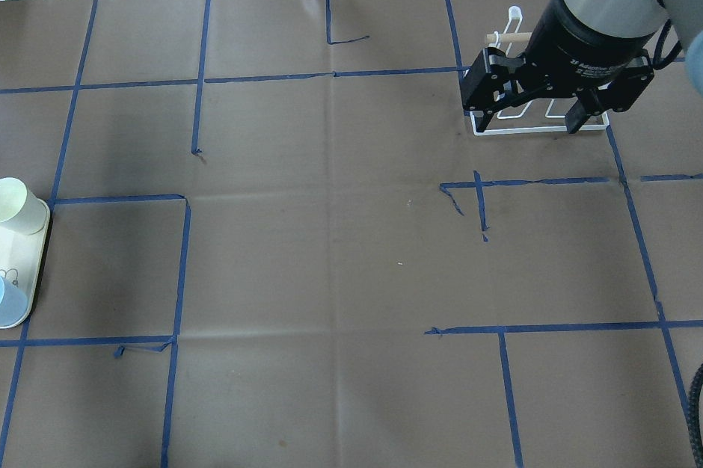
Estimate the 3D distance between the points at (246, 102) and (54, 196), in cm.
37.4
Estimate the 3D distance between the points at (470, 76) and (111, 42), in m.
0.832
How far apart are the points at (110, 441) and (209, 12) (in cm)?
79.2
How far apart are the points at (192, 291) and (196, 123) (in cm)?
31.3
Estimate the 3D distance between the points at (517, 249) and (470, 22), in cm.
46.5
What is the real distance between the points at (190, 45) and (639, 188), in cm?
85.0
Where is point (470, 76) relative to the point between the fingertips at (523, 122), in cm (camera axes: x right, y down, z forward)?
-7.6, -3.0, -7.5
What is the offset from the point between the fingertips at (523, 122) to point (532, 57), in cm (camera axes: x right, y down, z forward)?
-3.6, -3.6, -11.1
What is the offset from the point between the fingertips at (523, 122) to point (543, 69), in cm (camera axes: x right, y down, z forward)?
-3.0, -2.5, -11.7
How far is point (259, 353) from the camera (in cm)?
77.8
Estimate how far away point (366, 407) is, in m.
0.739
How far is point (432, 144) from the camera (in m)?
0.911
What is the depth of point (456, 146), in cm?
90.8
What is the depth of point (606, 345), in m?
0.761
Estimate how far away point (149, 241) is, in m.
0.868
